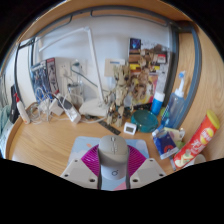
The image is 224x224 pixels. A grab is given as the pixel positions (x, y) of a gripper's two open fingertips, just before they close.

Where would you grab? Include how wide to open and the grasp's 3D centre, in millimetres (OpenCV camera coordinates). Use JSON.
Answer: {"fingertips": [[119, 129], [138, 132]], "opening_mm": 75, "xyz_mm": [66, 74, 326]}

